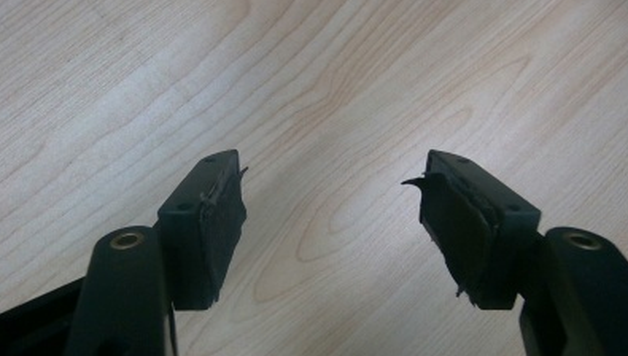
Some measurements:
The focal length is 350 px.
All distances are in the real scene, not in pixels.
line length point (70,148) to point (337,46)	15 centimetres
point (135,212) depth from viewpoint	17 centimetres
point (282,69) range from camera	19 centimetres
